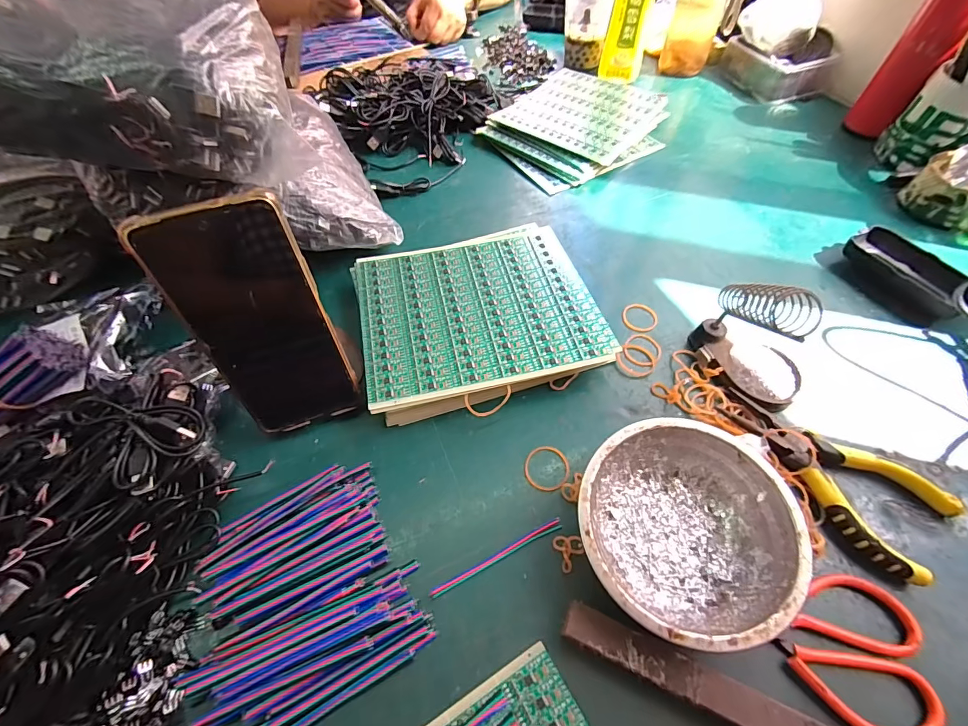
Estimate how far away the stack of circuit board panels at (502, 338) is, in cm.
37.2
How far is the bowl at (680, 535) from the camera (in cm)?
26.7
